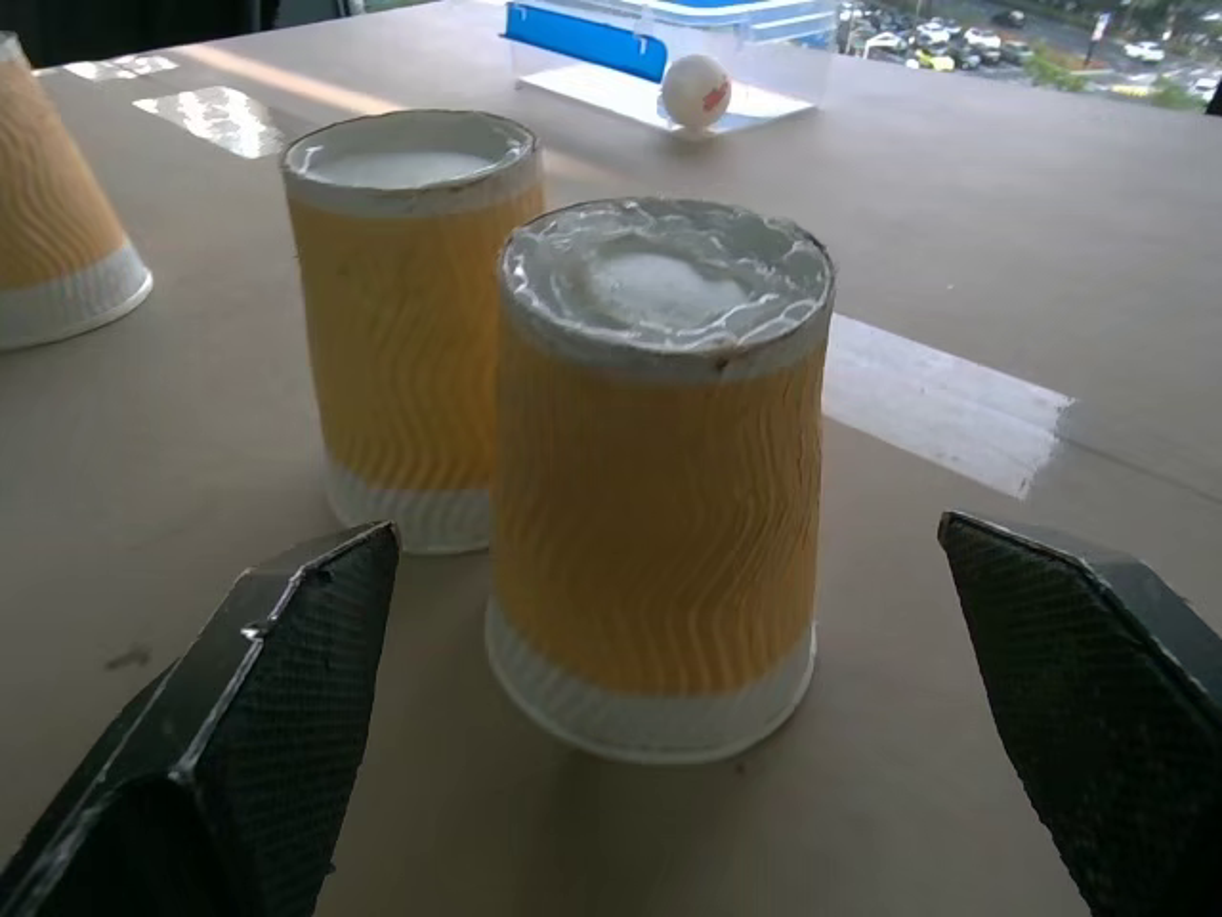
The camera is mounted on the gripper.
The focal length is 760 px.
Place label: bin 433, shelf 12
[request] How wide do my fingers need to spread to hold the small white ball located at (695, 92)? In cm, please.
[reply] 3.9
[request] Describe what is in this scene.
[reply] Three upside-down paper cups with wavy ridged sides stand on a flat tabletop, one of them cut off by the left edge. Two dark gripper fingers reach in from the bottom corners on either side of the nearest cup. Farther back are a ball and a clear plastic container, with parked cars visible outside at the top right.
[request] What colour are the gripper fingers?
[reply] Black
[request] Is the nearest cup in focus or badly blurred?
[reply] Reasonably in focus, slightly soft
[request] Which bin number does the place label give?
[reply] The label gives bin 433.
